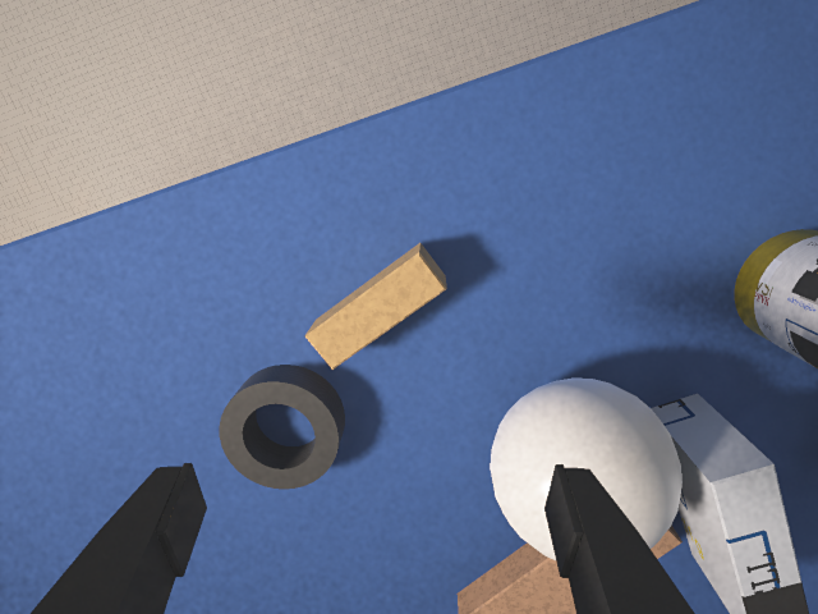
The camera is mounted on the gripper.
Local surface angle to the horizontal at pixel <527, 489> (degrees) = 50
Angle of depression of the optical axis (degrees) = 73
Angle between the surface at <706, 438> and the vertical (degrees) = 0
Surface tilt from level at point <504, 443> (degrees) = 82
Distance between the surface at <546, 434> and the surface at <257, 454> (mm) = 129
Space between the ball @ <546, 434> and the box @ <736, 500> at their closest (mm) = 4
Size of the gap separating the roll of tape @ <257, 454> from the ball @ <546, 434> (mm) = 66
